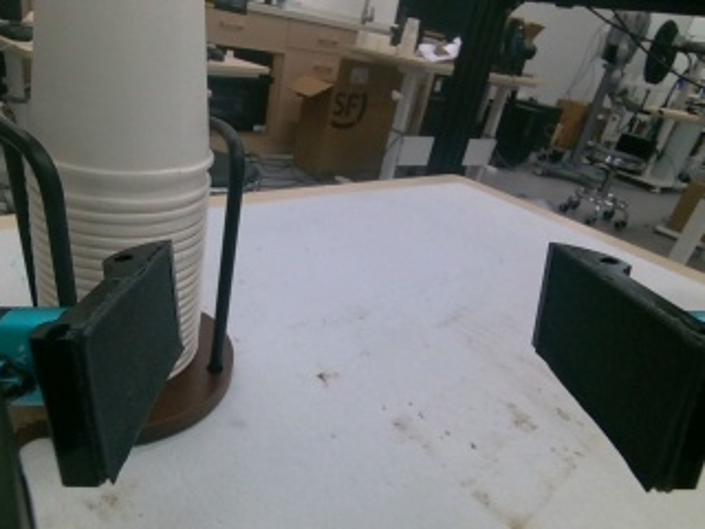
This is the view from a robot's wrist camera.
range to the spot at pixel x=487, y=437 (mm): 264
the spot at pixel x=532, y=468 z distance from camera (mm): 251
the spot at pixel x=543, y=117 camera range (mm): 4400
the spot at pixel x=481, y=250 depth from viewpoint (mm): 510
